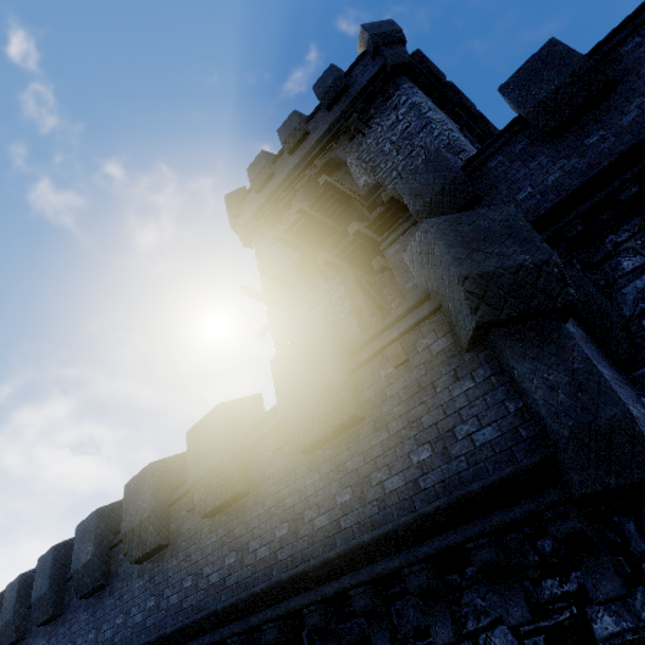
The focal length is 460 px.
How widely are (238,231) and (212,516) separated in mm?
15308

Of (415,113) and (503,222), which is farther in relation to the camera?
(415,113)

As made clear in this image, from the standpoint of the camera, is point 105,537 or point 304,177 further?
point 304,177

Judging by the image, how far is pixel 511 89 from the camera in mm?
9956

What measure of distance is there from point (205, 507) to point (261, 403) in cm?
236

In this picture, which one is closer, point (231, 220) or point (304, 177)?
point (304, 177)

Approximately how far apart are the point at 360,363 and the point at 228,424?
333 cm

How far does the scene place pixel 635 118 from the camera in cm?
855

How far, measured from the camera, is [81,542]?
40.9 feet

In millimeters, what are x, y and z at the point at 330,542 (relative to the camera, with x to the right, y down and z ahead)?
(81, 3234, 7243)

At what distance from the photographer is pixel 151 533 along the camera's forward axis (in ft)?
33.6

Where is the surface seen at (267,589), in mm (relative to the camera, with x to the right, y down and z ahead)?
(-937, 4287, 7834)

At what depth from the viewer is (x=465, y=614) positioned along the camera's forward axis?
6.14 m

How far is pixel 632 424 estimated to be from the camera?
5379 mm

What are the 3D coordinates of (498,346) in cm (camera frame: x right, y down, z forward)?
(217, 26, 605)

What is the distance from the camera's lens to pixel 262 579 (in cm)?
801

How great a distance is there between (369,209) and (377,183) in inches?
36.4

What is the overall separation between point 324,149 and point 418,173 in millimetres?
9174

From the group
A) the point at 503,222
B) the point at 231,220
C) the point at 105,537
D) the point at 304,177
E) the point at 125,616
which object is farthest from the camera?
the point at 231,220

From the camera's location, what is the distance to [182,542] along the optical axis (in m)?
9.98

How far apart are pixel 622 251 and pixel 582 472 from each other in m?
5.17

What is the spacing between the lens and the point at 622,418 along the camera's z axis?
5.40 metres

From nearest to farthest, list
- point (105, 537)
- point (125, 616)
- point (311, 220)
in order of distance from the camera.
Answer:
point (125, 616) < point (105, 537) < point (311, 220)
